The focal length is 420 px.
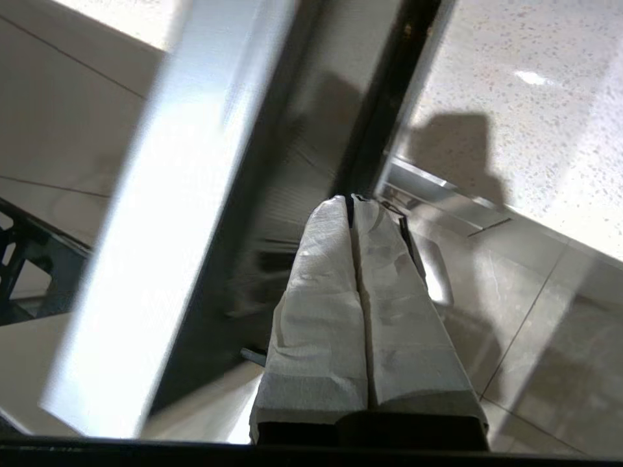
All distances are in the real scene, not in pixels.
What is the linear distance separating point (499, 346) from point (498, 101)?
95.1 cm

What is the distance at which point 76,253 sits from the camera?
50.0cm

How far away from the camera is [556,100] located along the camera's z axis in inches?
13.37

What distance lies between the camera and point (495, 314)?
3.688 feet

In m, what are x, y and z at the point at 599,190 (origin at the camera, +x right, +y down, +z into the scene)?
(0.230, -0.034, 0.331)

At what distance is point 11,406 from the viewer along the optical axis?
9.07 inches

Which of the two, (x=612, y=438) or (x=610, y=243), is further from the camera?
(x=612, y=438)

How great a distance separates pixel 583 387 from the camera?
1072mm

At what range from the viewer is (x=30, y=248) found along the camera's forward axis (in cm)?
52.2

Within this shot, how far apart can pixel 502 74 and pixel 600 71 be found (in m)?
0.073

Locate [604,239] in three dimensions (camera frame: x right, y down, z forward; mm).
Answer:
(233, 5, 330)

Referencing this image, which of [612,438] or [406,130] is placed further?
[612,438]

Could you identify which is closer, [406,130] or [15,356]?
[15,356]

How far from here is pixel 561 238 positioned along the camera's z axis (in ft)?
1.116

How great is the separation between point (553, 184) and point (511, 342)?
3.009ft

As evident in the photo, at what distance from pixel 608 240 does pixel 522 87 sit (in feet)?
0.463

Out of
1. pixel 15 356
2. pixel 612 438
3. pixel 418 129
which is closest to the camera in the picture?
pixel 15 356

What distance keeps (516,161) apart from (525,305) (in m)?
0.885

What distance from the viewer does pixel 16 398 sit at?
23.7cm

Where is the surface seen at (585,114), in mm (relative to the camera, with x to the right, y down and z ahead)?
(220, -96, 334)

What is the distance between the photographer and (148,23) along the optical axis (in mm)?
443

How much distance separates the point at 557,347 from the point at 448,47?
1003 mm

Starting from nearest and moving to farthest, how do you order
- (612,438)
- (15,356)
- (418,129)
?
(15,356)
(418,129)
(612,438)
